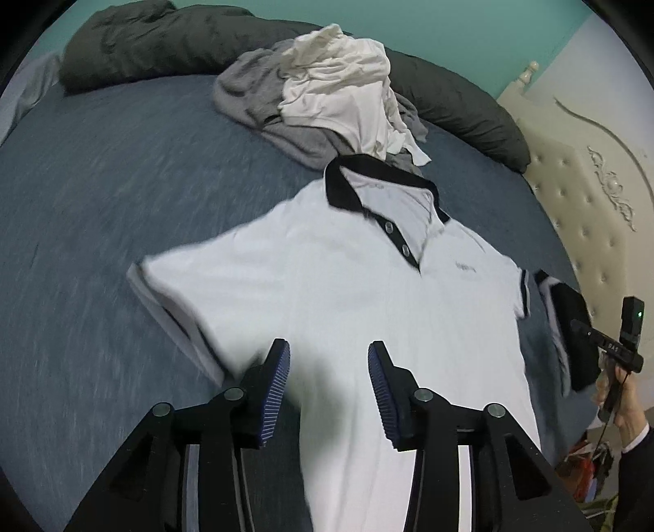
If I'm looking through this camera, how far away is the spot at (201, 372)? approx. 7.8 in
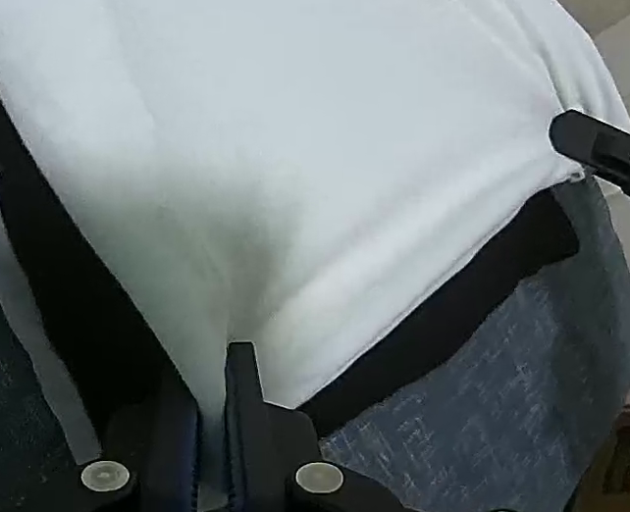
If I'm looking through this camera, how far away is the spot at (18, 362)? approx. 6.5 in
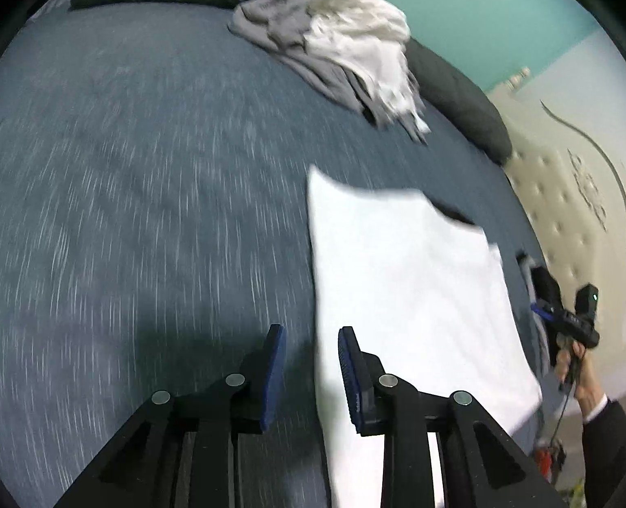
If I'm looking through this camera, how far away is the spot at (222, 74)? approx. 8.3 in
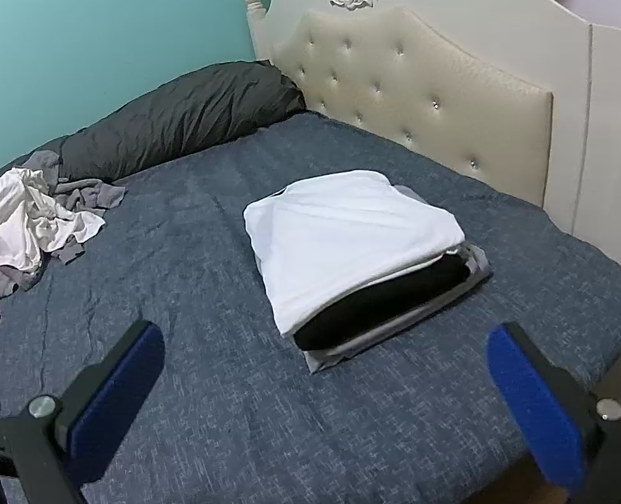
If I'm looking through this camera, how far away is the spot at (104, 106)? approx. 46.8 in
